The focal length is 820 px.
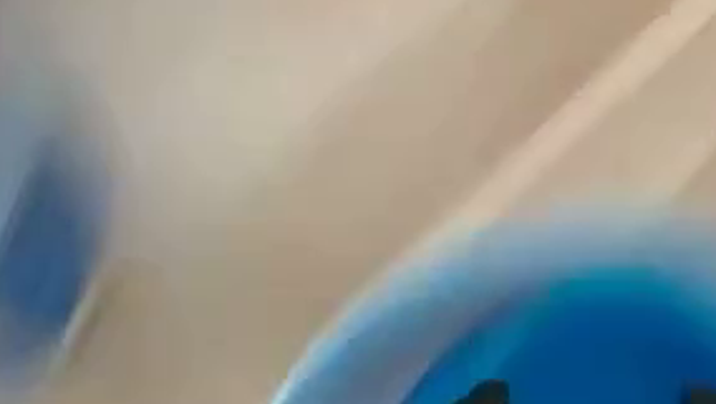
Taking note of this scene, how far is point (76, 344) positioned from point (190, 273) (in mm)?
32

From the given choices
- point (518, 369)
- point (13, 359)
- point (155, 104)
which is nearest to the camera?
point (518, 369)

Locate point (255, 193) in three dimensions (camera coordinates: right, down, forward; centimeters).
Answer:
(-2.7, -0.2, 23.5)

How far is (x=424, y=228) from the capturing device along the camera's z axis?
0.234m

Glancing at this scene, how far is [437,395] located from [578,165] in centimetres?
10.4

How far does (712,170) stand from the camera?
246mm

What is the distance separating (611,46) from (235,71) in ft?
0.383

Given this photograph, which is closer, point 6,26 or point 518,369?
point 518,369

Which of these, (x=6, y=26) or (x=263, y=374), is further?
(x=6, y=26)

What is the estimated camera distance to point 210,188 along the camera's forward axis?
235mm

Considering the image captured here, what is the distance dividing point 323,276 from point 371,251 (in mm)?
15

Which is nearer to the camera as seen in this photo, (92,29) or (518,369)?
(518,369)

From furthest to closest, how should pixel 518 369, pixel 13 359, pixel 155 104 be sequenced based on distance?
pixel 155 104, pixel 13 359, pixel 518 369

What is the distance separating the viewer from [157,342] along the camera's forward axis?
220mm

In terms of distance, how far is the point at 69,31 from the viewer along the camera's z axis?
249mm

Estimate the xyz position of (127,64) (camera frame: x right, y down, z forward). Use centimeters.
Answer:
(-6.2, -3.7, 24.7)

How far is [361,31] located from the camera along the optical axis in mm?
255

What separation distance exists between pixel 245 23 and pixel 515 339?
0.131m

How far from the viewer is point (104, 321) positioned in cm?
22.1

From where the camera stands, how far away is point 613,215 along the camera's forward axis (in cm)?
23.9

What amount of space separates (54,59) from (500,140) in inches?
4.94

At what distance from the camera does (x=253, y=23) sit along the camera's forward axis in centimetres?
25.4

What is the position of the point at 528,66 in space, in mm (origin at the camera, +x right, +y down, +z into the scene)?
(54, -42, 255)
